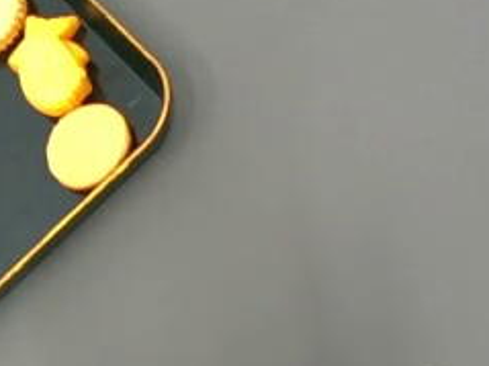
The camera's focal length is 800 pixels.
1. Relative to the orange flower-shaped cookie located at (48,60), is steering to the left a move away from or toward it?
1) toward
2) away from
1
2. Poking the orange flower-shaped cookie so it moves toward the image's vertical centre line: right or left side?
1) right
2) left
2
